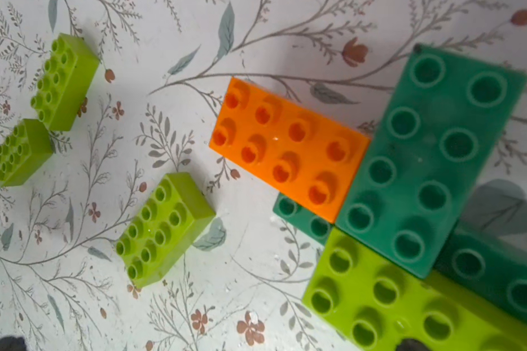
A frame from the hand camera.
- Would the lime brick at <381, 305> be on the left or right hand side of a person looking over the camera's shoulder?
- Right
- Where should a robot be, left or right of the lime brick at <381, 305>, to pull it away from the side edge of the picture it's nearest?
- Left
